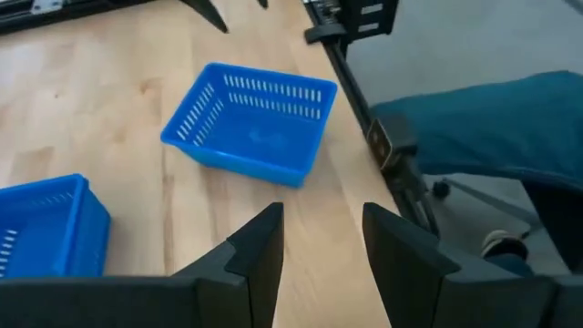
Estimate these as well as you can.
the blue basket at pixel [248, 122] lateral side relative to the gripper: Left
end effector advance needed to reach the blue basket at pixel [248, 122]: 10 in
